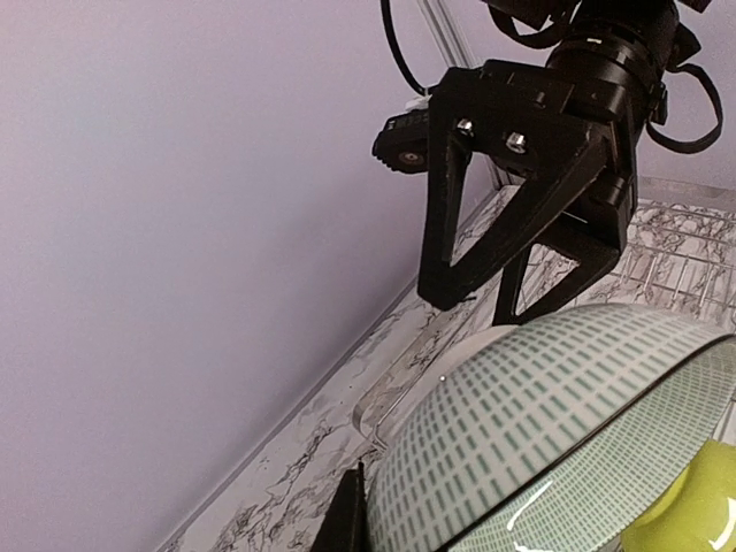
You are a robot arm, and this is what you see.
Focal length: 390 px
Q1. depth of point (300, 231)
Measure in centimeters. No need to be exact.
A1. roughly 50 cm

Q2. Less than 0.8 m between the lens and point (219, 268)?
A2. yes

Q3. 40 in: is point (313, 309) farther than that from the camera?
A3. no

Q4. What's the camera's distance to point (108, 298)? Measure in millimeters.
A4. roughly 362 mm

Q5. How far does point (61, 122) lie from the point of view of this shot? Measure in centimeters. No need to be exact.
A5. roughly 29 cm

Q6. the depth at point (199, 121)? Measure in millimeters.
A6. roughly 387 mm

